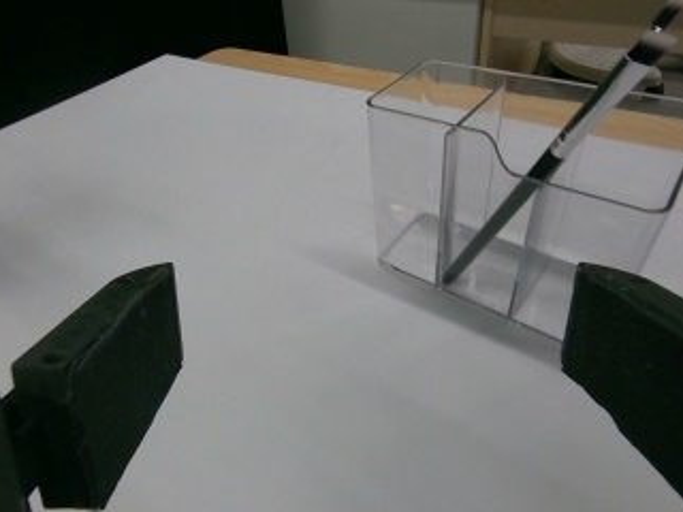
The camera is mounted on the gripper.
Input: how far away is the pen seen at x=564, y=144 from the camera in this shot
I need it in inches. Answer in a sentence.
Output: The pen seen at x=564, y=144 sits about 8.0 inches away.
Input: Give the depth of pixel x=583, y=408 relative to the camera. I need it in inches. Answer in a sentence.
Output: It's about 8.0 inches away.
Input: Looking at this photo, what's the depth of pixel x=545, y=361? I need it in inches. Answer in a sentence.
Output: It's roughly 8.7 inches from the lens.
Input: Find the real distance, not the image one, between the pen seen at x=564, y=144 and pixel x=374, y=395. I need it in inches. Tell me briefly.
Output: Looks like 5.5 inches.
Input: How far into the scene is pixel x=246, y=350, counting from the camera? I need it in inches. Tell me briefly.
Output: 9.5 inches or so.
